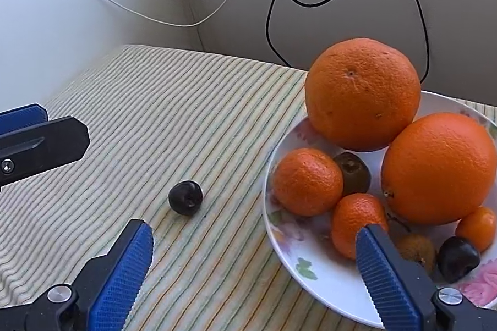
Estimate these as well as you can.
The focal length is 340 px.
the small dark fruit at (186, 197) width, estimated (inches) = 0.9
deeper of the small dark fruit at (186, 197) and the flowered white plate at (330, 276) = small dark fruit
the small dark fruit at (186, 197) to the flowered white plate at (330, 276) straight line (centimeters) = 11.1
